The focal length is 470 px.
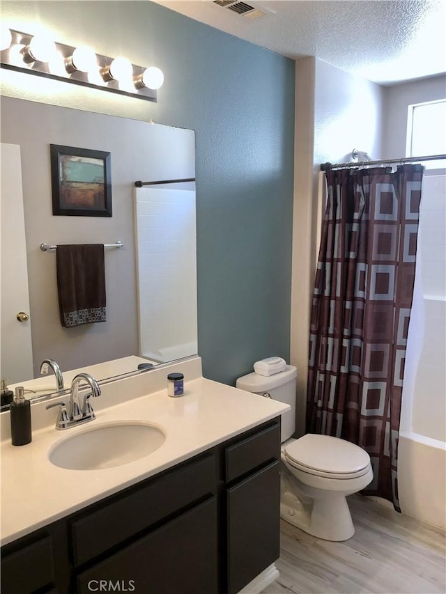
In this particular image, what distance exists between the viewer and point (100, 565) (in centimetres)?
134

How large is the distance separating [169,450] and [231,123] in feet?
5.35

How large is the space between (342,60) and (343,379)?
6.12 feet

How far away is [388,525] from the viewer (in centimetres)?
249

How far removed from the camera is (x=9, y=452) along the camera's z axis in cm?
152

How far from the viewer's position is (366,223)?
2652 millimetres

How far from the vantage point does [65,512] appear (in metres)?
1.24

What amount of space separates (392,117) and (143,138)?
2.20 metres

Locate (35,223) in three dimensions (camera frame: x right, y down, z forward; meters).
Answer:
(-0.67, -0.27, 1.68)

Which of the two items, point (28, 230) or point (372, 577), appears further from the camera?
point (372, 577)

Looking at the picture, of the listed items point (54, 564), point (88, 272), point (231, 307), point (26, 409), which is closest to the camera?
point (54, 564)

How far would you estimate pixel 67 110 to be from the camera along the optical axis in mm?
1724

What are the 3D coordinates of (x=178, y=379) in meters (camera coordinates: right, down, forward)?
(-0.20, 0.36, 2.04)

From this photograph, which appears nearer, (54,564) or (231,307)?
(54,564)

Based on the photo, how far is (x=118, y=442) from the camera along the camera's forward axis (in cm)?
180

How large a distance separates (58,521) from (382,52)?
2735 mm

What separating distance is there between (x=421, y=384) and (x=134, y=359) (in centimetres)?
221

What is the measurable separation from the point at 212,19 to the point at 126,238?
109 cm

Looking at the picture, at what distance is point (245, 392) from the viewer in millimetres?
2123

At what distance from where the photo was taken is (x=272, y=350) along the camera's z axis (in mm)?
2844

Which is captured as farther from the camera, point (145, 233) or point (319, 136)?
point (319, 136)

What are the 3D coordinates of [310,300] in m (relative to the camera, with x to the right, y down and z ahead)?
(0.54, 0.02, 2.90)

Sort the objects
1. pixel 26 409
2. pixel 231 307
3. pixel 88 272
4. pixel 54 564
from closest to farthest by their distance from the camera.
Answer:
pixel 54 564 < pixel 26 409 < pixel 88 272 < pixel 231 307
